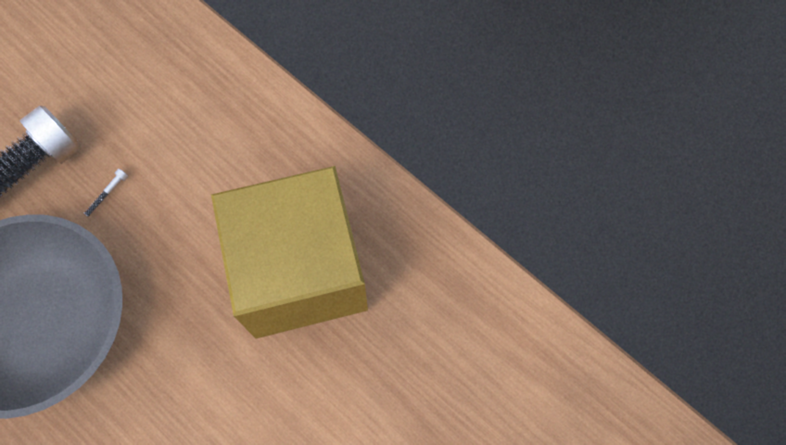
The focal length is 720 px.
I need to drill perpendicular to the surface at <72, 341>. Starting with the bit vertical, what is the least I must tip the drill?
0°
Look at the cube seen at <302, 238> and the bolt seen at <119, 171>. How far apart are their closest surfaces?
5.6 cm
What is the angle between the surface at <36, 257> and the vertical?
52°
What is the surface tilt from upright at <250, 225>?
90°
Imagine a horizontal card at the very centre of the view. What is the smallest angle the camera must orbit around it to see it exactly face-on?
19°
